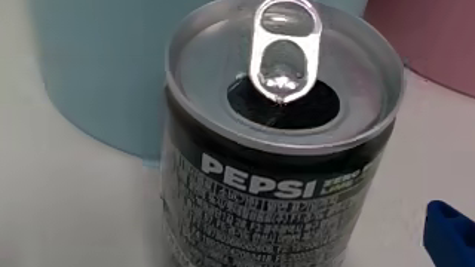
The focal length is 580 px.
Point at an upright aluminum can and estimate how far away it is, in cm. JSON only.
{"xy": [282, 177], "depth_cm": 11.4}
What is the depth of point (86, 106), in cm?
23.4
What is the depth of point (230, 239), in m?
0.130
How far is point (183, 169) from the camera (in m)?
0.128
